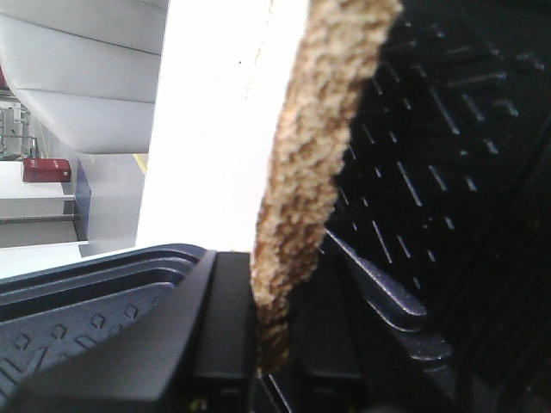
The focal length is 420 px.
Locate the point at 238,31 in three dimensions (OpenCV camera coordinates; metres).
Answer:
(-0.033, -0.133, 0.361)

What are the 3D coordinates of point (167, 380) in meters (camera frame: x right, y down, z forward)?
(-0.016, 0.029, 0.064)

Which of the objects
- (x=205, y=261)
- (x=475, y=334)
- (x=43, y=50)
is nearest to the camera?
(x=205, y=261)

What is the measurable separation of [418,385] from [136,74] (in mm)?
1130

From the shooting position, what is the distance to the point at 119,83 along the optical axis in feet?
3.51

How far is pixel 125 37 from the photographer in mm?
1043

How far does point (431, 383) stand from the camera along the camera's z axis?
7.0 cm

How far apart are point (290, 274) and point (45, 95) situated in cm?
107.7

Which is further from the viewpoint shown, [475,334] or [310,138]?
[475,334]

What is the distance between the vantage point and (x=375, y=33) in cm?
7.3

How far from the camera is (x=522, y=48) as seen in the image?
0.11m

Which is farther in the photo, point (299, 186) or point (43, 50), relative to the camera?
point (43, 50)

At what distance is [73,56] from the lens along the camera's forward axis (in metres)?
1.01

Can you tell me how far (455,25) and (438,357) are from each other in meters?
0.10

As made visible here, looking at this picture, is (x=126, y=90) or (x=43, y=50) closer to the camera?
(x=43, y=50)

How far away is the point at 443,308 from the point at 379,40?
0.309ft

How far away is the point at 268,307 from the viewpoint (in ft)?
0.31

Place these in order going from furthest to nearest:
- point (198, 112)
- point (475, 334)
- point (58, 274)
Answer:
point (198, 112)
point (58, 274)
point (475, 334)

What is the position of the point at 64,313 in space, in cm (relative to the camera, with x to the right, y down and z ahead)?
(-8.4, 5.0, 16.8)

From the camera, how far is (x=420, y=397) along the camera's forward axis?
0.07 meters

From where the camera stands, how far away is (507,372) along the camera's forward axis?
0.390ft

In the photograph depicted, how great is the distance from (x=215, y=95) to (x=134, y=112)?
2.471 ft

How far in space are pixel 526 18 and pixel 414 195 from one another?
60 millimetres
